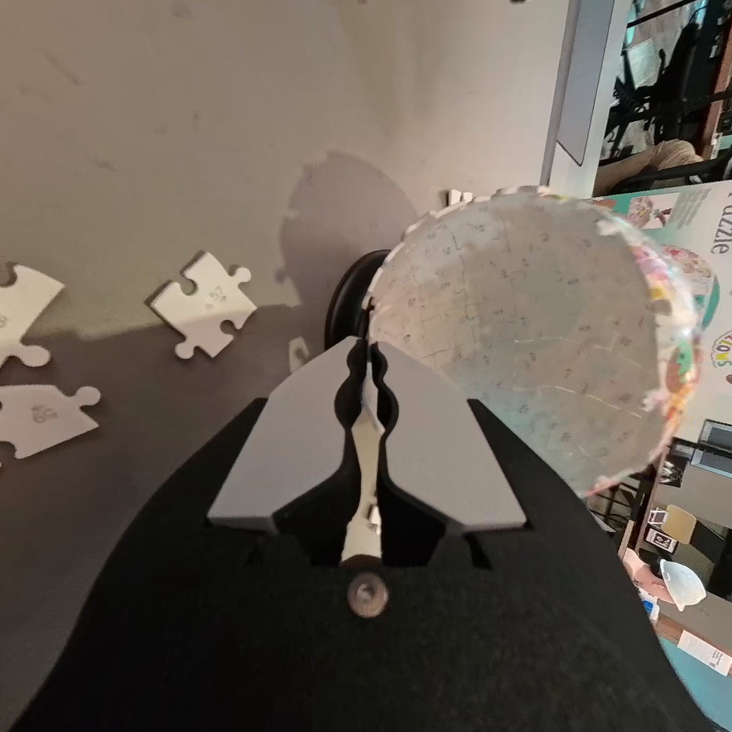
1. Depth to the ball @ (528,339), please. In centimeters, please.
About 11.7 cm
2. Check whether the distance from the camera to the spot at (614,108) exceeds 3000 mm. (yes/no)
No
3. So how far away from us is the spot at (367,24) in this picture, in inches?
About 5.7 in
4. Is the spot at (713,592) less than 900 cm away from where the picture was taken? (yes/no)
Yes
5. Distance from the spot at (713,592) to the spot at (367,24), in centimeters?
About 711.7 cm
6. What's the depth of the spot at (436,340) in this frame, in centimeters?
About 15.0 cm
